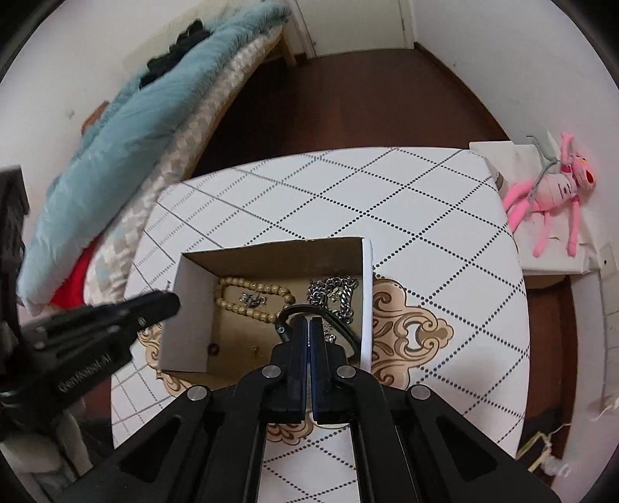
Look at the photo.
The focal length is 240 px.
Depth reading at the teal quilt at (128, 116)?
35.0 cm.

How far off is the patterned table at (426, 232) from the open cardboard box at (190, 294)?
24.8 cm.

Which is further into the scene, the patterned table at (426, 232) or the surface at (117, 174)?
The surface at (117, 174).

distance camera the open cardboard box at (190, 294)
21.8 cm.

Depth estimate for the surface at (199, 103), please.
53.0 cm.

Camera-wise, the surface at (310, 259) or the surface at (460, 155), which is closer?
The surface at (310, 259).

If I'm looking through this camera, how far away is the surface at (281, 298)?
23.8 cm.

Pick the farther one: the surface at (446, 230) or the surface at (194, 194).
The surface at (194, 194).

